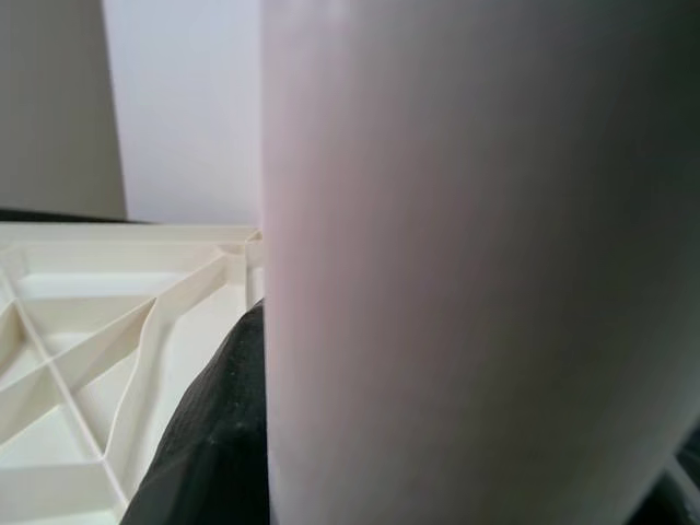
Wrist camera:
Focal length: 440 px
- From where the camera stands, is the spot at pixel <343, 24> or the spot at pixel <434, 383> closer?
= spot at pixel <434, 383>
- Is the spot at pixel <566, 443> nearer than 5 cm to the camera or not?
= no
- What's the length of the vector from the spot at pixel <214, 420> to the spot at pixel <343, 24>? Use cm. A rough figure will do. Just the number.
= 7
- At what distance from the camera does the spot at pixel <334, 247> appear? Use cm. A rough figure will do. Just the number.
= 6
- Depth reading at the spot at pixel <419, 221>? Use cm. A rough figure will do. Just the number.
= 5
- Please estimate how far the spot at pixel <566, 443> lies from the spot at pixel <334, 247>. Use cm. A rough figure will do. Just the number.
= 5
